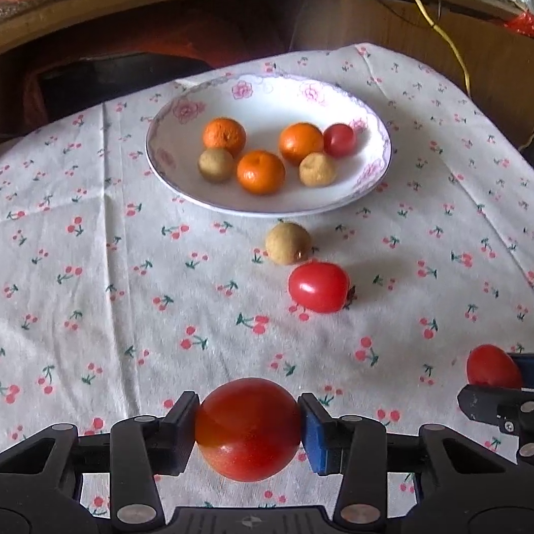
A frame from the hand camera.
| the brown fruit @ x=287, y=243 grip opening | 2.9 centimetres. |
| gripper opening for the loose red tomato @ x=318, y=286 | 3.5 centimetres. |
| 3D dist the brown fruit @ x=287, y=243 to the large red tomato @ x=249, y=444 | 13.3 centimetres. |
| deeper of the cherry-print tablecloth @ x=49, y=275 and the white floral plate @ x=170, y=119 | The white floral plate. |
